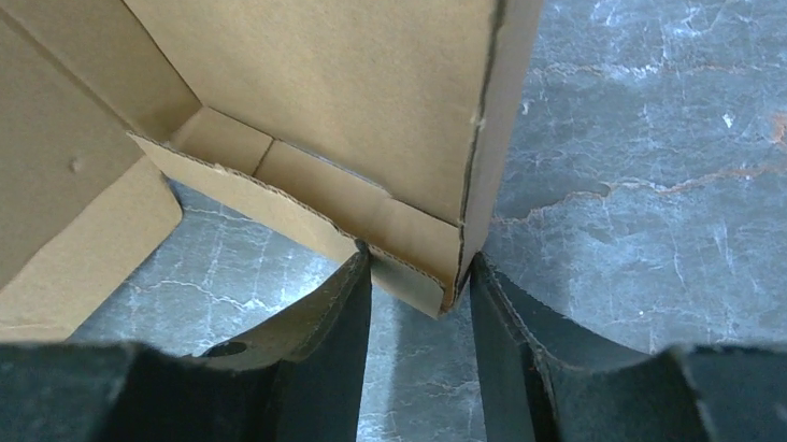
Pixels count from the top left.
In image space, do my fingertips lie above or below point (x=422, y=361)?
Above.

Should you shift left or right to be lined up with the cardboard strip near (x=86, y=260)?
left

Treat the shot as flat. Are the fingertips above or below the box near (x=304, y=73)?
Below.

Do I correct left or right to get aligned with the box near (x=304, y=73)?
left

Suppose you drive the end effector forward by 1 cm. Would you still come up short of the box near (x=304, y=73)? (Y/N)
Y.

